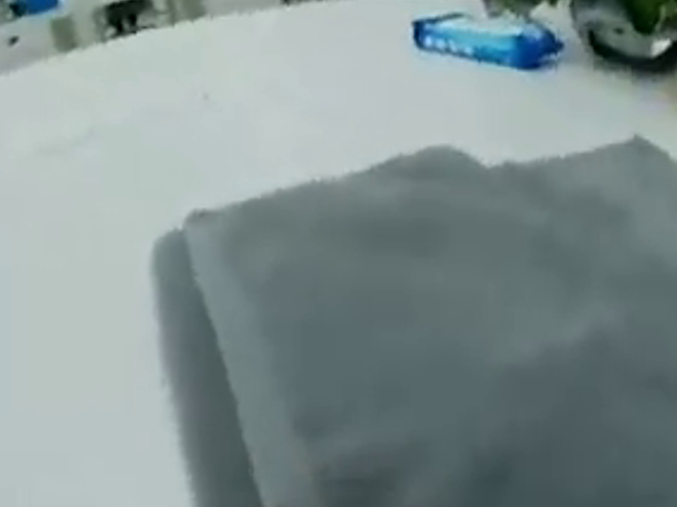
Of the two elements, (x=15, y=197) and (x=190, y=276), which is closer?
(x=190, y=276)

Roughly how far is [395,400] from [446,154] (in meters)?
0.198

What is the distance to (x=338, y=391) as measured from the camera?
6.56 inches

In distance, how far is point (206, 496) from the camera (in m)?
0.137

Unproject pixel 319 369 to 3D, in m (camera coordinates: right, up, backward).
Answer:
(-0.007, -0.040, -0.175)

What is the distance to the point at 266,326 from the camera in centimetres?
19.4

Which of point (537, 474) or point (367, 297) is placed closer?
point (537, 474)

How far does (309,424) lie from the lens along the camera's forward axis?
0.510ft

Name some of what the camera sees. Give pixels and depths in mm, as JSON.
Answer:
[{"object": "grey towel", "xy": [577, 383], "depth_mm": 170}]

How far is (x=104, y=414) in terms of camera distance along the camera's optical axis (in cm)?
16.3

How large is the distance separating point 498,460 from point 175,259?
0.172m

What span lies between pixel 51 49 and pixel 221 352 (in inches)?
99.84

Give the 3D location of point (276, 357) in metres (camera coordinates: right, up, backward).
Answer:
(-0.022, -0.037, -0.180)

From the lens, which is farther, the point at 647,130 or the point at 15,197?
the point at 647,130

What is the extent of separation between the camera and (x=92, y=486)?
0.138 metres

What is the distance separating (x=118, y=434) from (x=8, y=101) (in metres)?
0.647

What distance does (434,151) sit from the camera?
321 mm

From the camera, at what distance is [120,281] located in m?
0.228
